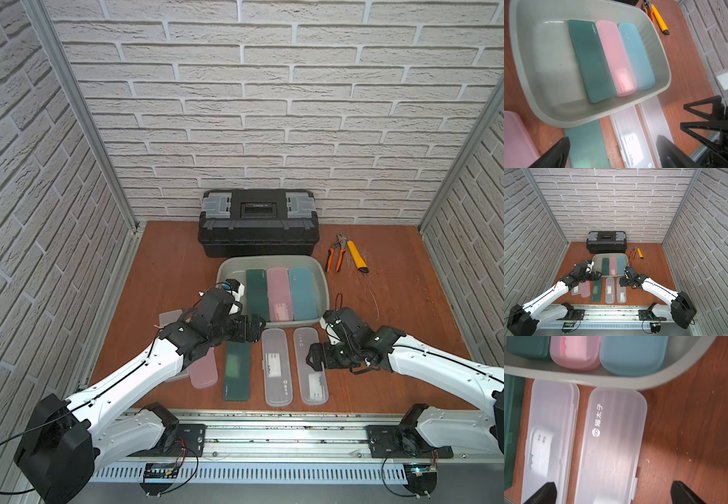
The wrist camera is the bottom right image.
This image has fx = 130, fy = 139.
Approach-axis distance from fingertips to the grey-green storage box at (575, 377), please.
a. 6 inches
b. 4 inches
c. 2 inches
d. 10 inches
c
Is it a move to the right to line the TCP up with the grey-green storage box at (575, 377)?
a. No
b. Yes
a
